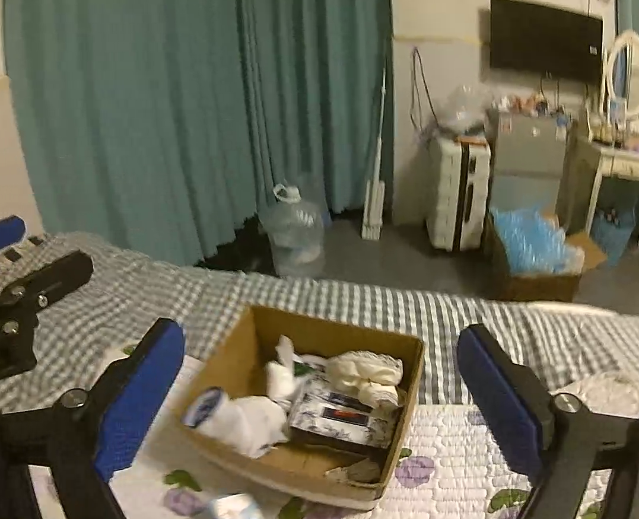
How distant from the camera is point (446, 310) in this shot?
0.562 m

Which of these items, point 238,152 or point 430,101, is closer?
point 430,101

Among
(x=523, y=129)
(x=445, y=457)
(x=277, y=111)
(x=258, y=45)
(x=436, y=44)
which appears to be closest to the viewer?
(x=445, y=457)

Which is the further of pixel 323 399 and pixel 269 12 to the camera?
pixel 269 12

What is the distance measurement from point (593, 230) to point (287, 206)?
5.328 ft

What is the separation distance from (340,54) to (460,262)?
52.59 inches

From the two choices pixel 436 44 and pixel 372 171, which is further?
pixel 372 171

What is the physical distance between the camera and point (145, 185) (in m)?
1.328

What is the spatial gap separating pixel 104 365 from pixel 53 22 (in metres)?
0.978

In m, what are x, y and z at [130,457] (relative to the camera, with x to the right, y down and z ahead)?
(-0.048, 0.052, 0.076)

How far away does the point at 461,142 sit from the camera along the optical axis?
61.60 inches

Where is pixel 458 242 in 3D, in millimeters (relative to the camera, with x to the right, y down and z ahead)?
(722, -79, 1808)

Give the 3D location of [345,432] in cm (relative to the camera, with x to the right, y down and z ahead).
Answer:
(2.7, 18.6, 36.1)

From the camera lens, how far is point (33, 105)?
0.730 metres

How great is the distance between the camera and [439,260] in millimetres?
1870

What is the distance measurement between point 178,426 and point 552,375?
46.0cm

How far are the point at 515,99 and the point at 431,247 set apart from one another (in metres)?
0.941

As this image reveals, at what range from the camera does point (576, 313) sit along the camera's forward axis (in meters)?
0.538

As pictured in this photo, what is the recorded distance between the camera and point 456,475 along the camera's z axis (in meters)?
0.346

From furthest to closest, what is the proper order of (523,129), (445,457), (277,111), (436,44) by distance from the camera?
(277,111) → (436,44) → (523,129) → (445,457)

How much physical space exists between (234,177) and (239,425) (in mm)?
1853

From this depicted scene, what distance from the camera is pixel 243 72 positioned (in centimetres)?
192.9

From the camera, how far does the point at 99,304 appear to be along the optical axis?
589mm
